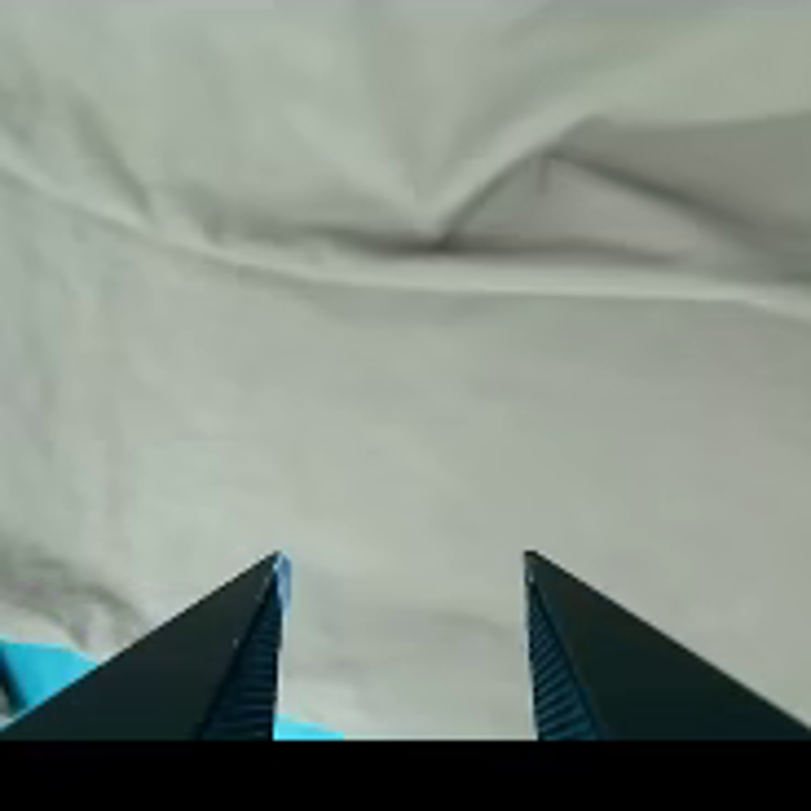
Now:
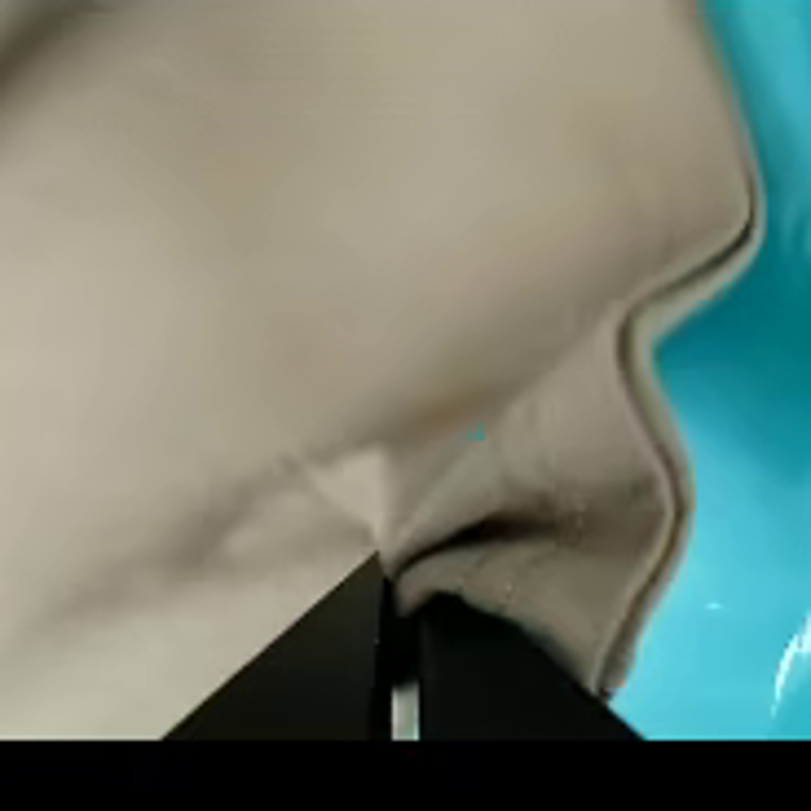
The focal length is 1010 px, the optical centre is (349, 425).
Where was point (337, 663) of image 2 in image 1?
on the gripper
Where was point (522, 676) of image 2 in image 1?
on the gripper
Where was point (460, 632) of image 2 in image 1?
on the gripper
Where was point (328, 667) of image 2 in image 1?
on the gripper
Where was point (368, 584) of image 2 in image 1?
on the gripper
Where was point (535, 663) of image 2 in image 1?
on the gripper
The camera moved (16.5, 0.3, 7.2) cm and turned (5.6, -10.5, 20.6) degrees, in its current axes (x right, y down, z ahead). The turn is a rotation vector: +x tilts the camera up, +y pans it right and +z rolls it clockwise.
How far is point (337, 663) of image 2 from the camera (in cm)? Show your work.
Match in image 1: it moves with the camera, so can't triangulate
Estimated depth ≈ 12.2 cm
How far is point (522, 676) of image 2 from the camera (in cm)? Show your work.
Match in image 1: it moves with the camera, so can't triangulate
Estimated depth ≈ 11.7 cm
